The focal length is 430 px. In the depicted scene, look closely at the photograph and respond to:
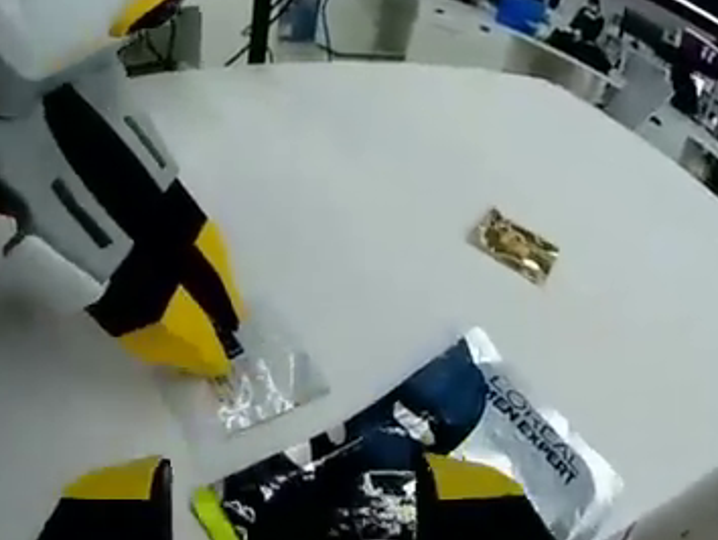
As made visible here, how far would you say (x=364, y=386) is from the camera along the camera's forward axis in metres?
0.185

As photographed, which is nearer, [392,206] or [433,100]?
[392,206]

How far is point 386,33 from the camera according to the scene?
333.3 cm

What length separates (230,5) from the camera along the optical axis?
1650 millimetres

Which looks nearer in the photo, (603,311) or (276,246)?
(276,246)

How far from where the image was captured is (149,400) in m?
0.153

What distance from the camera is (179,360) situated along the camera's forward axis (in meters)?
0.147

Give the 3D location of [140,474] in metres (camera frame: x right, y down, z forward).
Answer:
(-0.052, 0.051, 0.088)

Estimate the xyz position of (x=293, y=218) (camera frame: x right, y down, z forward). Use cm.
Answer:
(-4.1, -3.3, 26.6)

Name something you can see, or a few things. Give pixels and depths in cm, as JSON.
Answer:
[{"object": "crinkled sachet", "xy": [256, 386], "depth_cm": 17.2}]

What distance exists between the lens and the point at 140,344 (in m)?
0.137

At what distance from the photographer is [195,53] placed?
5.730 ft

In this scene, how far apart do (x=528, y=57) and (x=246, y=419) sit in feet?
8.945

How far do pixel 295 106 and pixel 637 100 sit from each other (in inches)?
76.24

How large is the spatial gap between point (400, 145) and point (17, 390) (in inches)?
14.13

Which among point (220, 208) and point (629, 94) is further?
point (629, 94)

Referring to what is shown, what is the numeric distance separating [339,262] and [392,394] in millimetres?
90

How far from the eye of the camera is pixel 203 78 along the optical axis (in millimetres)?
446
